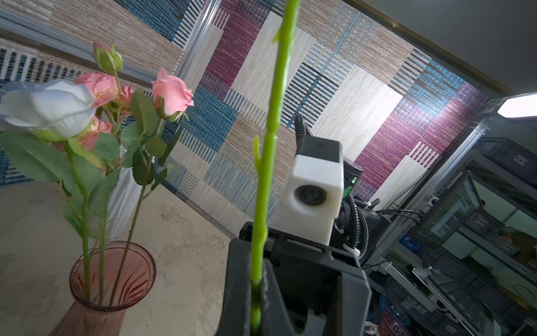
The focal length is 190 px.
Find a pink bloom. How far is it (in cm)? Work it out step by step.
Pixel: (168, 86)
Opposite edges: (164, 106), (181, 80)
Size in the image = √((181 - 164)² + (106 - 80)²) = 31 px
True size ≈ 4.3 cm
Depth = focal length × true size / size in the image = 190 × 4.3 / 31 = 26.4 cm
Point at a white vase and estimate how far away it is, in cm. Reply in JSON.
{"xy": [122, 202], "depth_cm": 47.1}
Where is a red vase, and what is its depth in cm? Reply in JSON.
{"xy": [90, 319], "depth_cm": 24.1}
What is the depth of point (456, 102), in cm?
62.4
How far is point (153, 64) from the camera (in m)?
0.659
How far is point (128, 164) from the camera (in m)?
0.267
